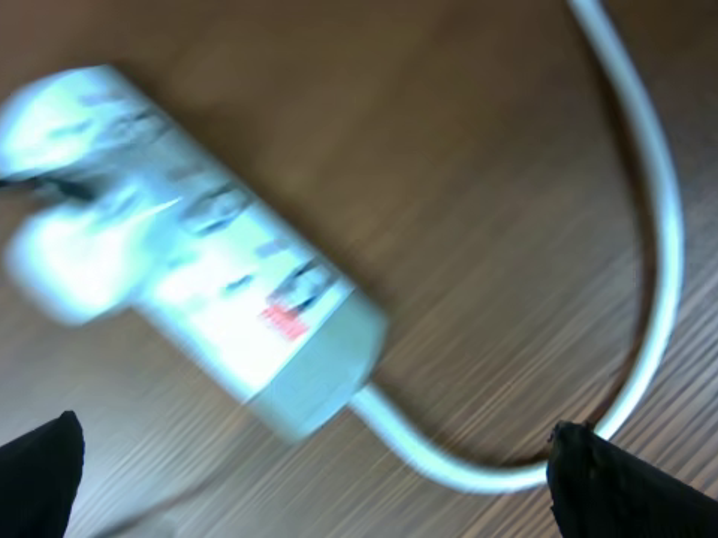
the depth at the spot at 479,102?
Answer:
236 mm.
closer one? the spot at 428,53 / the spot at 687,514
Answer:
The spot at 687,514.
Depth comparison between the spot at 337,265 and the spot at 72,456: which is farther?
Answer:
The spot at 337,265.
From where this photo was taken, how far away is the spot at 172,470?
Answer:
242 mm.
